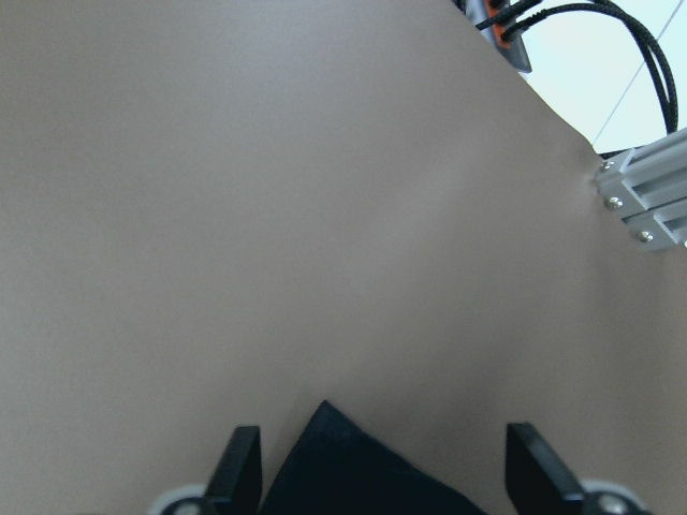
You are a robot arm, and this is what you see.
Q: Say the depth of the spot at pixel column 156, row 102. Use a full sentence.
A: The estimated depth of the spot at pixel column 156, row 102 from the camera is 0.247 m.
Q: Which has more distance from the camera: the spot at pixel column 274, row 164 or the spot at pixel column 586, row 334? Use a full sentence.
A: Between the spot at pixel column 586, row 334 and the spot at pixel column 274, row 164, the more distant from the lens is the spot at pixel column 586, row 334.
Q: Compute the depth of the spot at pixel column 596, row 89 in camera coordinates. Use a full sentence.
A: The spot at pixel column 596, row 89 lies at roughly 0.463 m from the camera.
Q: Estimate how far the spot at pixel column 156, row 102 lies from the spot at pixel column 252, row 234 in the physical scene. Use a full sentence.
A: The distance from the spot at pixel column 252, row 234 to the spot at pixel column 156, row 102 is 0.081 m.
Q: From the camera, how far is the spot at pixel column 252, row 234? Use a full sentence.
A: From the lens, the spot at pixel column 252, row 234 is about 0.248 m away.
Q: distance from camera to the spot at pixel column 70, row 222? Use a full sentence.
A: From the lens, the spot at pixel column 70, row 222 is about 0.216 m away.
Q: What's the camera depth reading for the spot at pixel column 148, row 423? Use a full sentence.
A: The spot at pixel column 148, row 423 is at a depth of 0.206 m.
